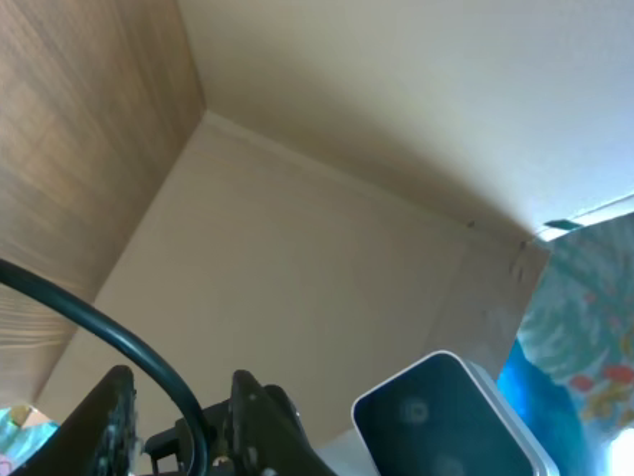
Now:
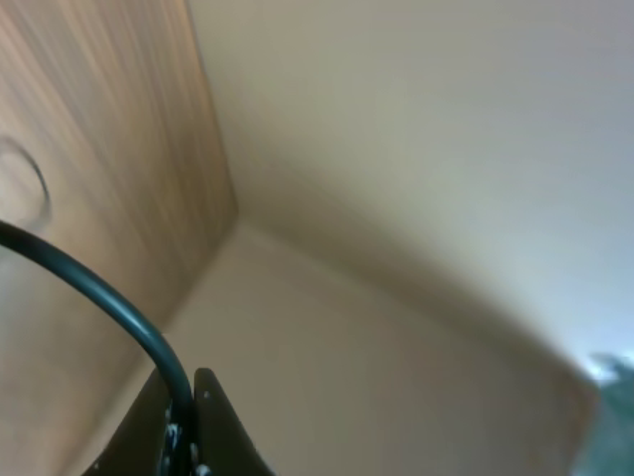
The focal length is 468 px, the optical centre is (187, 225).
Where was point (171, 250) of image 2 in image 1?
[136, 142]
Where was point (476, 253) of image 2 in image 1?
[444, 129]
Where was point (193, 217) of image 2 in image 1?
[156, 106]
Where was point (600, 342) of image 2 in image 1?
[552, 211]
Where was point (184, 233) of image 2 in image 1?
[148, 123]
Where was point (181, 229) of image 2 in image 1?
[145, 119]
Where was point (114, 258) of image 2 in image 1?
[74, 152]
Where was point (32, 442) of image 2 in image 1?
[12, 337]
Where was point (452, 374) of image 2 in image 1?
[413, 250]
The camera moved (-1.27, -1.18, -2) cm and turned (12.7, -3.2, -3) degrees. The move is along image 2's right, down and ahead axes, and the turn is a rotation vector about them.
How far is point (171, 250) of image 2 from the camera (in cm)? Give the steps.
Same point in image 1: (136, 142)
Lens distortion: small
Without the rotation = (136, 142) rotated by (-12.7, 3.2, 3) degrees = (165, 245)
Disparity in x = 165 - 171 = -6 px, too small to triangulate
Depth ≈ 92.2 cm
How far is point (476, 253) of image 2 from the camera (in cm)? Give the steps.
Same point in image 1: (444, 129)
Lens distortion: small
Without the rotation = (444, 129) rotated by (-12.7, 3.2, 3) degrees = (476, 247)
Disparity in y = 247 - 253 = -6 px, too small to triangulate
Depth ≈ 71.3 cm
